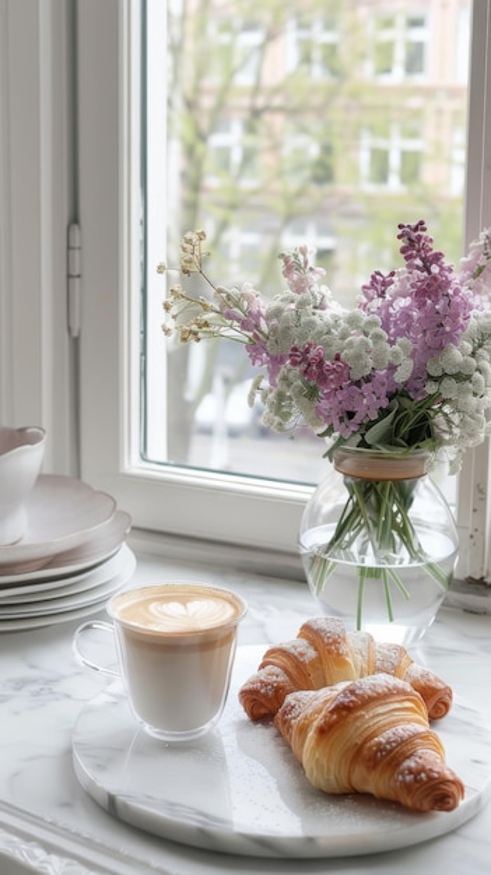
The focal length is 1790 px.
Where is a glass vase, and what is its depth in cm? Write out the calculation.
Location: (379, 544)
Endpoints: (367, 450), (392, 640)
Span in the image = sqrt((392 - 367)^2 + (640 - 450)^2) = 192 px
True span: about 15.5 cm
Depth = focal length * true span / span in the image = 1790 * 15.5 / 192 = 144.5 cm
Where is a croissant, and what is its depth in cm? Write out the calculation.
Location: (332, 667)
Endpoints: (259, 667), (446, 684)
Span in the image = sqrt((446 - 259)^2 + (684 - 667)^2) = 188 px
True span: about 13.9 cm
Depth = focal length * true span / span in the image = 1790 * 13.9 / 188 = 132.3 cm
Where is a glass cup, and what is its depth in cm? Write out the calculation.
Location: (171, 653)
Endpoints: (157, 584), (188, 738)
Span in the image = sqrt((188 - 157)^2 + (738 - 584)^2) = 157 px
True span: about 11.3 cm
Depth = focal length * true span / span in the image = 1790 * 11.3 / 157 = 128.8 cm
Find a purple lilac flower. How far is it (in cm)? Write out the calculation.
Location: (420, 302)
Endpoints: (411, 225), (423, 396)
Span in the image = sqrt((423 - 411)^2 + (396 - 225)^2) = 171 px
True span: about 13.0 cm
Depth = focal length * true span / span in the image = 1790 * 13.0 / 171 = 136.1 cm
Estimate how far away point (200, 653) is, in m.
1.279
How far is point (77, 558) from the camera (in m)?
1.591
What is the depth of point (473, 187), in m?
1.563
